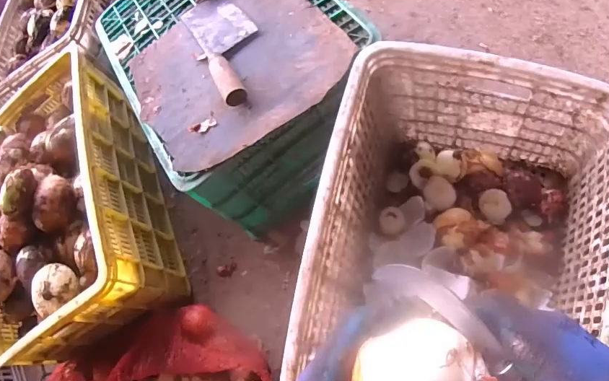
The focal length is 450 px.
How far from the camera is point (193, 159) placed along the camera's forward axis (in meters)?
0.586

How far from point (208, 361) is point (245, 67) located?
452 millimetres

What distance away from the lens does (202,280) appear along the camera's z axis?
33.06 inches

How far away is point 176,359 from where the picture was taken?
687 millimetres

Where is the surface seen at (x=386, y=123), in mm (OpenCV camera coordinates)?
(125, -107, 696)

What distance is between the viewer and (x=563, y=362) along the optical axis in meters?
0.177

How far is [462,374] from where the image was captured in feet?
0.679

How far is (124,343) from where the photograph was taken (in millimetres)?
835

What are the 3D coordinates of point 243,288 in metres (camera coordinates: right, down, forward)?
(-0.113, 0.173, 0.793)

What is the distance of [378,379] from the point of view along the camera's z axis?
219 mm

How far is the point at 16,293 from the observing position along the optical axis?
2.346ft

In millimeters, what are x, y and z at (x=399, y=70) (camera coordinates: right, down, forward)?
(119, -166, 578)

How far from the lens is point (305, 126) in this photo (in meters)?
0.637
